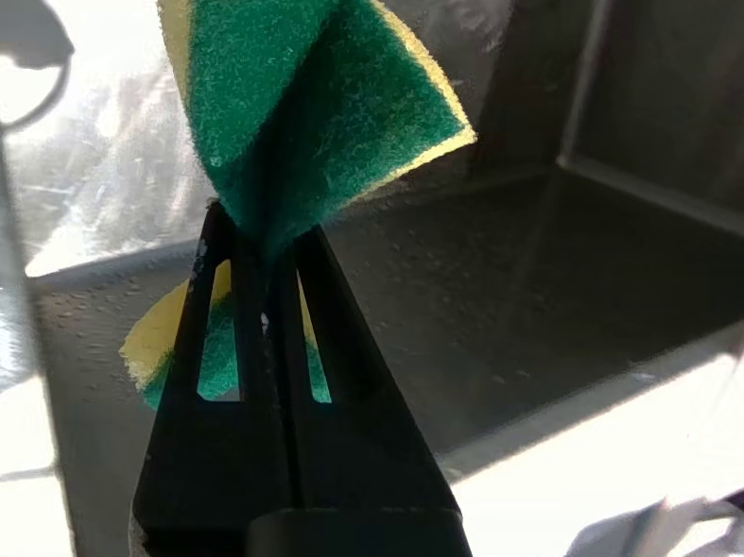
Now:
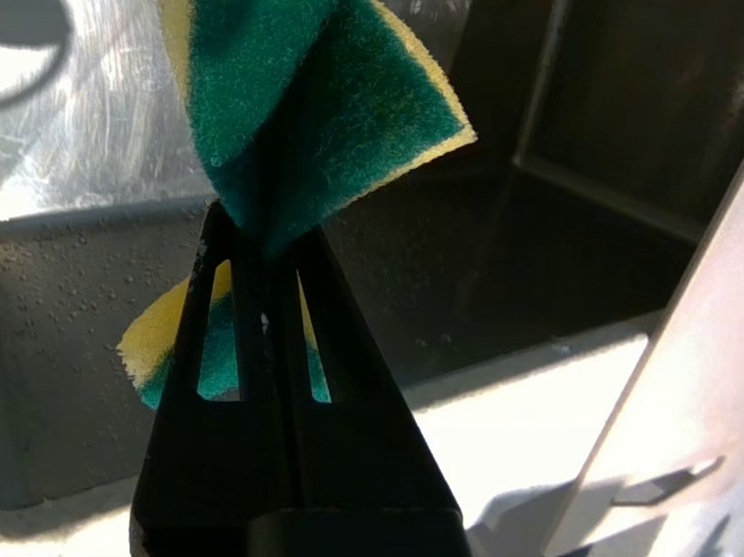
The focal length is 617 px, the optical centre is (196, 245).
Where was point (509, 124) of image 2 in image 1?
[555, 126]
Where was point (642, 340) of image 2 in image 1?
[724, 359]
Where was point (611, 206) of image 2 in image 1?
[668, 205]
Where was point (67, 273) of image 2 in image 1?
[124, 326]
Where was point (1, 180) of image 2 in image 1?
[48, 233]
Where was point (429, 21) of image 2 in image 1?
[468, 25]
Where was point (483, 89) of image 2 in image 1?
[526, 92]
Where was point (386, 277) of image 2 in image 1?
[448, 306]
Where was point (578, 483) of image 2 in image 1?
[660, 505]
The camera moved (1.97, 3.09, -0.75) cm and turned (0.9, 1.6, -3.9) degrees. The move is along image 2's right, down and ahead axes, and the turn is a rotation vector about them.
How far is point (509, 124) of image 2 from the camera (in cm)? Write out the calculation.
Match in image 1: (555, 126)
Lens distortion: small
Corrected for the turn = (555, 126) rotated by (-0.9, -1.6, 3.9) degrees = (538, 161)
Disparity in y = 161 - 124 = 37 px
Pixels from centre = 161 - 245 = -84 px
Depth = (focal length * move down - pixels from centre * move ahead) / disparity = (617 * 3.09 - (-84) * (-0.75)) / 37 = (1906.53 - 63) / 37 = 1843.53 / 37 = 49.8 cm
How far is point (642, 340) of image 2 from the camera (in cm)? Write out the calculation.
Match in image 1: (724, 359)
Lens distortion: too large to triangulate
Depth ≈ 32.6 cm
